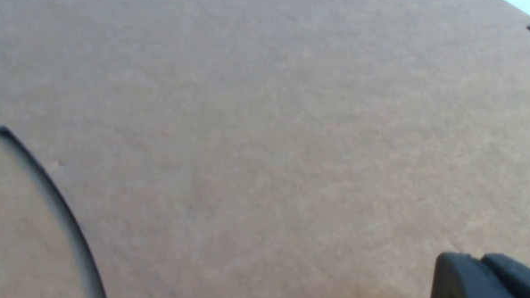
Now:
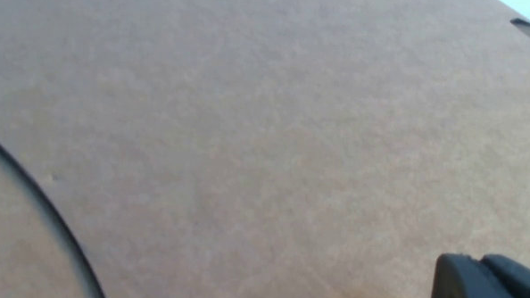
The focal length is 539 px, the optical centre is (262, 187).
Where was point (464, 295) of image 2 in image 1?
on the gripper
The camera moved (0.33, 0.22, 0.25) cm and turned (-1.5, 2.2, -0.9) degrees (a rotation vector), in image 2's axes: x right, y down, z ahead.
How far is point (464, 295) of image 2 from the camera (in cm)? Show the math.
In image 1: it moves with the camera, so can't triangulate
Depth ≈ 9.6 cm
